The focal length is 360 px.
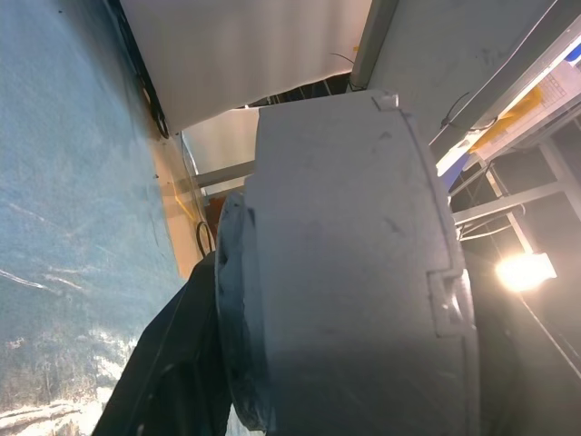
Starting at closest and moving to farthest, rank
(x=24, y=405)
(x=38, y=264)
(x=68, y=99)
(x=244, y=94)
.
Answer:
(x=24, y=405) → (x=38, y=264) → (x=68, y=99) → (x=244, y=94)

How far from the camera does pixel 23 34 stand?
241 millimetres

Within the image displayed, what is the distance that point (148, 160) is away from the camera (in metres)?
0.502

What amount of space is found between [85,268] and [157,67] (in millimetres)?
481

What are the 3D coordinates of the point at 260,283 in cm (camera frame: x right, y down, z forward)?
(-0.5, 1.1, 6.1)

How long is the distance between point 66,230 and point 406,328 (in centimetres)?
22.6

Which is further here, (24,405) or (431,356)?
(24,405)

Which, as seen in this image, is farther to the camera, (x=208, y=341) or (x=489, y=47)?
(x=489, y=47)

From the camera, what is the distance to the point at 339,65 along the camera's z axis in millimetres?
765

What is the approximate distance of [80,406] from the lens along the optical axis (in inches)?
6.94

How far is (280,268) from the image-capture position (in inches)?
2.41

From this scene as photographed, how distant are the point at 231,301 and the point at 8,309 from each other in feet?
0.459

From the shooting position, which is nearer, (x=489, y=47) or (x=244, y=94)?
(x=489, y=47)

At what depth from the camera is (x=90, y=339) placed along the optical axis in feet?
0.676

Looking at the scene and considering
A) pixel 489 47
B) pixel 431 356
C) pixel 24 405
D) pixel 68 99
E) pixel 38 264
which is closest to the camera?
pixel 431 356

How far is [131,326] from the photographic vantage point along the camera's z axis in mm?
270

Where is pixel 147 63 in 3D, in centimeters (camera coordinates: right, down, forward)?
(-24.0, -26.7, 58.0)

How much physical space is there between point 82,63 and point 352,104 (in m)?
0.371

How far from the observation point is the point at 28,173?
0.195 meters

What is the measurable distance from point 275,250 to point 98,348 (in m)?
0.202

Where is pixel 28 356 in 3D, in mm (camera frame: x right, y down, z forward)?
(-115, 59, 152)

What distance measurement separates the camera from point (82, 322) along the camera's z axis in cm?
20.3

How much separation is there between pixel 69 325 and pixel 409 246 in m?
0.198
